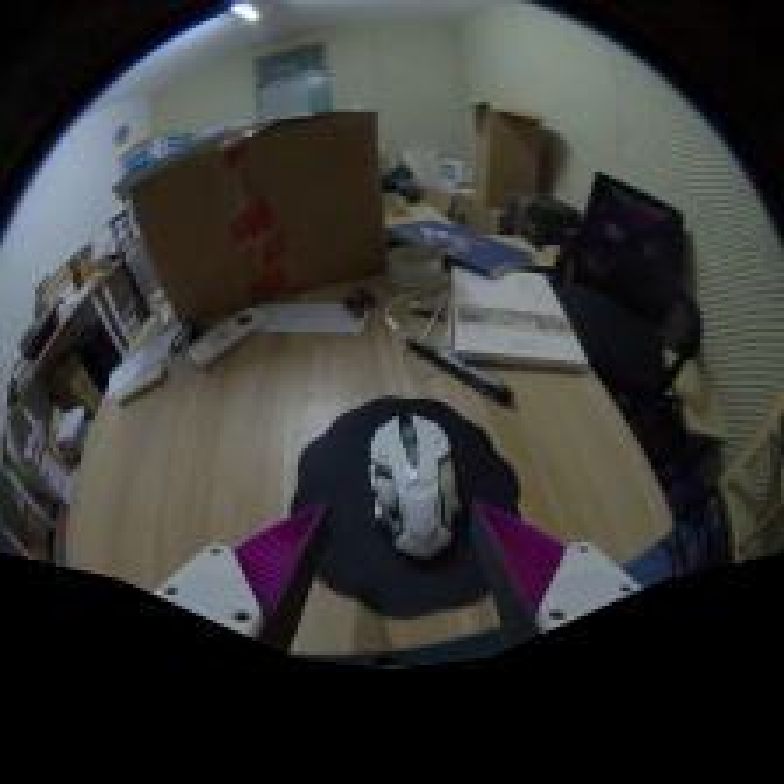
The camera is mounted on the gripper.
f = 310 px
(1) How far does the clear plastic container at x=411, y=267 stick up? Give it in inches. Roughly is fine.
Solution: 2
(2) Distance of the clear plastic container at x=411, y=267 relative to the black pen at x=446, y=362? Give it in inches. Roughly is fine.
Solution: 8
